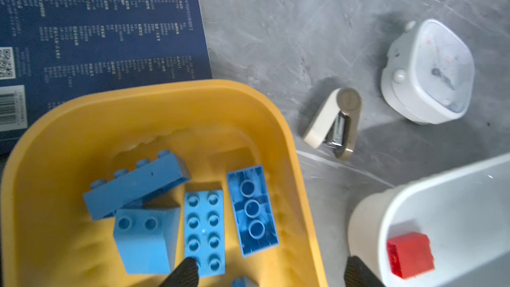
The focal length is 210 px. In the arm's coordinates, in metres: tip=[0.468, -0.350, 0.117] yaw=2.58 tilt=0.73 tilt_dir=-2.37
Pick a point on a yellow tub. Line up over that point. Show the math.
Yellow tub: at (85, 118)
Where the gripper would land: (258, 239)
Error right in the picture ≈ -0.115 m
Error up in the picture ≈ 0.075 m
Picture right, in the arm's axes = (cos(yaw), sin(yaw)) = (cos(2.58), sin(2.58)) = (-0.846, 0.533)
Picture up, in the arm's axes = (-sin(yaw), cos(yaw)) = (-0.533, -0.846)
Move = error right · picture right + error up · picture up = -0.115 · (-0.846, 0.533) + 0.075 · (-0.533, -0.846) = (0.057, -0.125) m
New position = tip + move = (0.468, -0.350) + (0.057, -0.125) = (0.525, -0.475) m
Length of the move = √(0.057² + (-0.125)²) = 0.137 m
Lined up before the move (within 0.02 m)? 0.137 ≥ 0.02, so no
